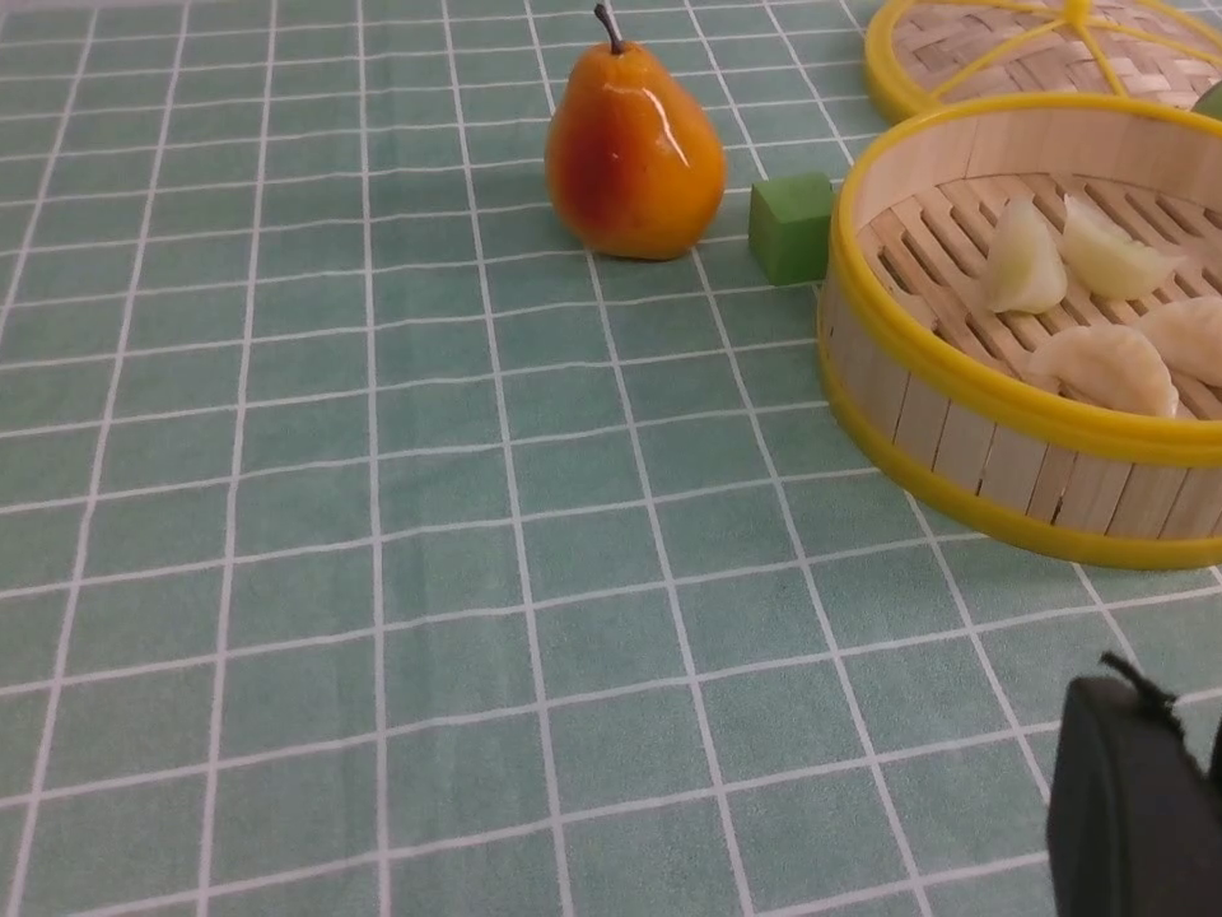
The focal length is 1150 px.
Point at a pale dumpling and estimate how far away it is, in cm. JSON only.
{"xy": [1120, 269], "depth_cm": 47.0}
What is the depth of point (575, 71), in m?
0.488
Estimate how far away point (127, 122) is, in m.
0.590
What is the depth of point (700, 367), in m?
0.482
